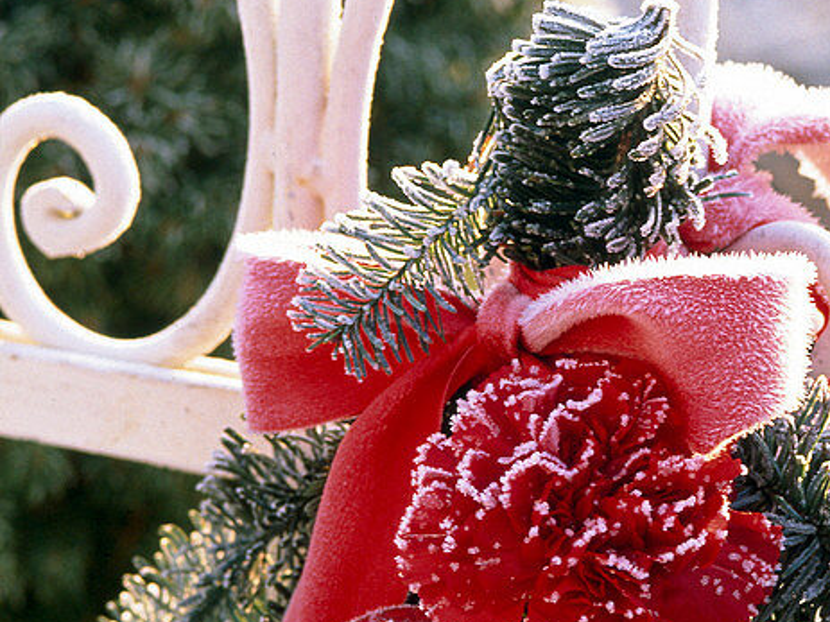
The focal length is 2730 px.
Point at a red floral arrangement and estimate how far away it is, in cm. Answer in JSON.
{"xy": [583, 527], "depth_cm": 54.5}
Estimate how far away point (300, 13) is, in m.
0.698
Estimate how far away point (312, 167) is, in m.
0.706
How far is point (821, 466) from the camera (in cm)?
59.4
